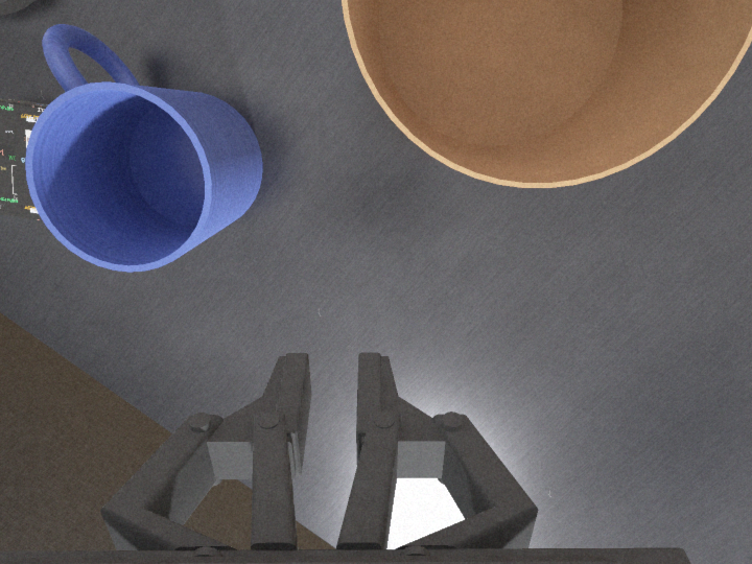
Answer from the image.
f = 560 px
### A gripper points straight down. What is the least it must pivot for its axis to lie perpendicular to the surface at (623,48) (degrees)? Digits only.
79

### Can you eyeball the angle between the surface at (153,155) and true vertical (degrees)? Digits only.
90

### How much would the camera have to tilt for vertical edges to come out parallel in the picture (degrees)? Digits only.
73

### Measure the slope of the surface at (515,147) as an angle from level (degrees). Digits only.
78

